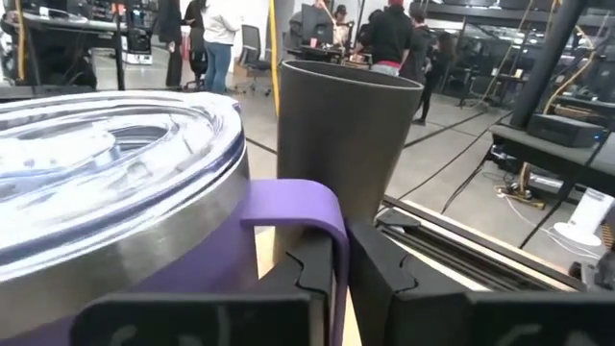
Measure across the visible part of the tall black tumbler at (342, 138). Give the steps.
True size: about 6.5 cm
Edges: (279, 120), (399, 155)
Apparent size = sqrt((399 - 279)^2 + (155 - 120)^2) = 125 px
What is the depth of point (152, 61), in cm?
454.2
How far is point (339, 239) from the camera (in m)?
0.090
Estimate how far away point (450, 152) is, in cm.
383.3
